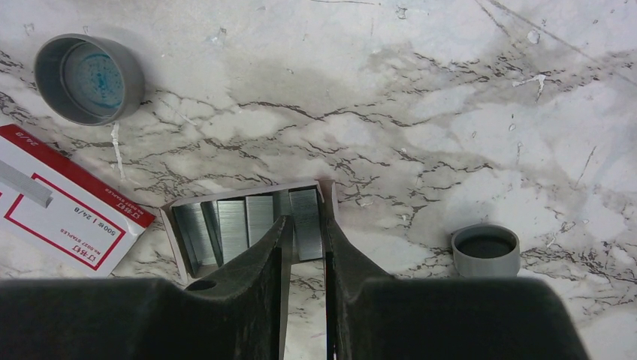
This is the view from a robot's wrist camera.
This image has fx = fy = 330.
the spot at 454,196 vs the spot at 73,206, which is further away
The spot at 454,196.
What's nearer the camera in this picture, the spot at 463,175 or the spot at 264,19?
The spot at 264,19.
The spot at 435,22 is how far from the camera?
13.5cm.
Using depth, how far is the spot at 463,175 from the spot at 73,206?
17.8cm.
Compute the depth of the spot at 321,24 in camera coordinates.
13.2cm.
